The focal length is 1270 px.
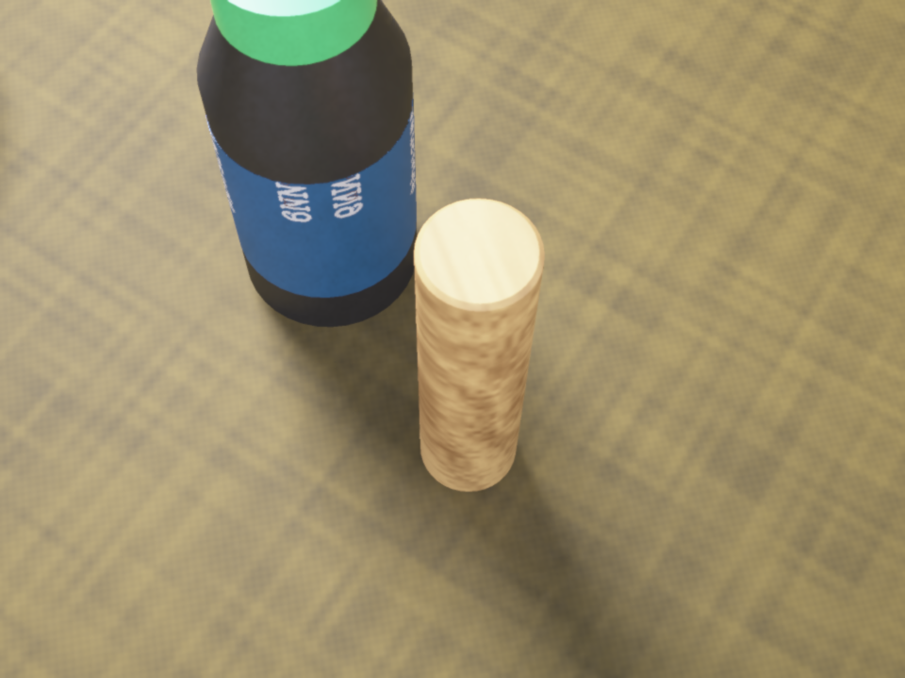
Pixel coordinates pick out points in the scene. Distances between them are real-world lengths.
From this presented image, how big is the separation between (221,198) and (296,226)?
2.50 inches

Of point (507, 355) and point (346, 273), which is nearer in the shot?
point (507, 355)

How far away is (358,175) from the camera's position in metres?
0.251

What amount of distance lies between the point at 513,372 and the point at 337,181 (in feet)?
0.172

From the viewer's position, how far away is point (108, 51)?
0.340 meters

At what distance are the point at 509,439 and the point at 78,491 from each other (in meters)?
0.098

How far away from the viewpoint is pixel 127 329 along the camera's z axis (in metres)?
0.303

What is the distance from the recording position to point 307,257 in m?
0.274

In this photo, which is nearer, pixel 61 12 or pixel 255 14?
pixel 255 14

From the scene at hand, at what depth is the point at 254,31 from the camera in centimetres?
21.9

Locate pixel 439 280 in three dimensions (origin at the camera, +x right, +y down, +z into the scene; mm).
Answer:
(-2, -10, 208)

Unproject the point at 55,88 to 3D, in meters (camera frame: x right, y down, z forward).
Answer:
(-0.105, -0.066, 0.334)

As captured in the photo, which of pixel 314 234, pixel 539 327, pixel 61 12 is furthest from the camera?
pixel 61 12

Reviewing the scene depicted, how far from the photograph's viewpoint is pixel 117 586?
27.5 cm

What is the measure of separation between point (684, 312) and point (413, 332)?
0.215 ft

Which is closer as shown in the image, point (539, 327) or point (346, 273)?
point (346, 273)

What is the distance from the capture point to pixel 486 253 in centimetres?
21.1

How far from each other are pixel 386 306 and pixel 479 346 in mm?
89

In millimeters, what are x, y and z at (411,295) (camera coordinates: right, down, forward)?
(-10, -11, 308)

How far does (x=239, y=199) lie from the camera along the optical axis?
265 mm

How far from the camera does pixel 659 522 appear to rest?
0.282 meters

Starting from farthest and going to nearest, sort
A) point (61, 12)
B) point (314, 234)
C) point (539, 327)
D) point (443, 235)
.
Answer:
point (61, 12)
point (539, 327)
point (314, 234)
point (443, 235)

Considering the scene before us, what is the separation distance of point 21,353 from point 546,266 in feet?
0.417
